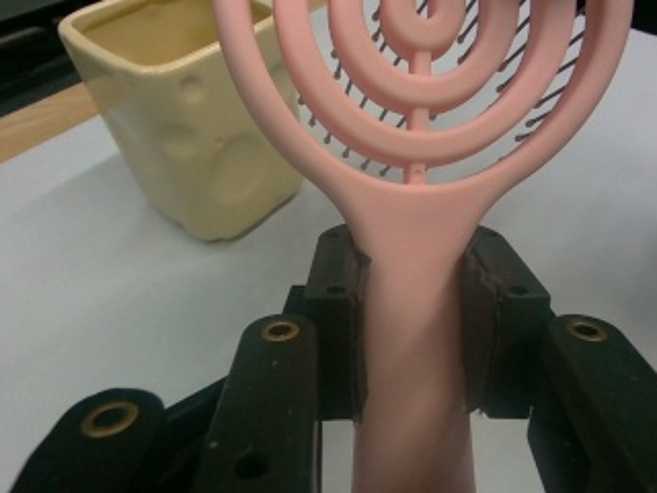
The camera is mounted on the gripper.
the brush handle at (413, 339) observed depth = 7.5 cm
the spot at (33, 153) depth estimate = 32.9 cm
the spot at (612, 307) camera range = 22.1 cm
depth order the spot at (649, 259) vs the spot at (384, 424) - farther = The spot at (649, 259)
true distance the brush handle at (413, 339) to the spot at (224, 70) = 16.0 cm
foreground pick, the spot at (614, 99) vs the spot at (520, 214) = The spot at (520, 214)
